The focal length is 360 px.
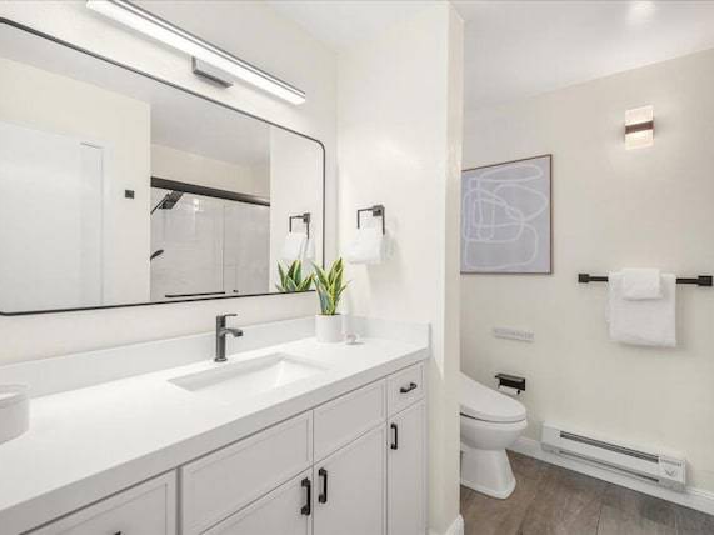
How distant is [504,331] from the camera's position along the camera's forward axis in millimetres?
2587

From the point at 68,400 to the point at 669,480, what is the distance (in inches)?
108

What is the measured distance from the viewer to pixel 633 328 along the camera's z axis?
2.04 metres

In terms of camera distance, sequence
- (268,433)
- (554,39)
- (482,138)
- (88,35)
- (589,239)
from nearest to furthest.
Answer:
(268,433) → (88,35) → (554,39) → (589,239) → (482,138)

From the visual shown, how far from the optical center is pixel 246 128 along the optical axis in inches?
61.6

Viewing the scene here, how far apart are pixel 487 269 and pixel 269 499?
2169 millimetres

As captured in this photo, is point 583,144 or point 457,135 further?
point 583,144

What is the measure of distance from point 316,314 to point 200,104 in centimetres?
108

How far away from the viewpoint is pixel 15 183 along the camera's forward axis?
3.26ft

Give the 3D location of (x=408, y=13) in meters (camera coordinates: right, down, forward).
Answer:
(0.24, -1.17, 1.68)

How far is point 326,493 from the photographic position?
1.11 m

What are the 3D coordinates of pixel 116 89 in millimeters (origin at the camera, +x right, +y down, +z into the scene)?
(-786, -584, 1188)

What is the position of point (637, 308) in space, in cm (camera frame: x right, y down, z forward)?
(156, 23, 204)

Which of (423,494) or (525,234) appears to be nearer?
(423,494)

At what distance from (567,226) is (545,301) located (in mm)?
507

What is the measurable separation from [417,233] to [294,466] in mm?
1084

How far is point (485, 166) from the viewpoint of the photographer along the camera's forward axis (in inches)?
105

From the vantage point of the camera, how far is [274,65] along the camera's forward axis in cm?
167

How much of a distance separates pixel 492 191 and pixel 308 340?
175 cm

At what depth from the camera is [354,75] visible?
1935 mm

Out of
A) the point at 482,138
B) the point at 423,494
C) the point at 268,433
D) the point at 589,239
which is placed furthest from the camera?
the point at 482,138

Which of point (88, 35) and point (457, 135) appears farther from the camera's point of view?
point (457, 135)

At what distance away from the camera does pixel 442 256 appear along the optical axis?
63.2 inches
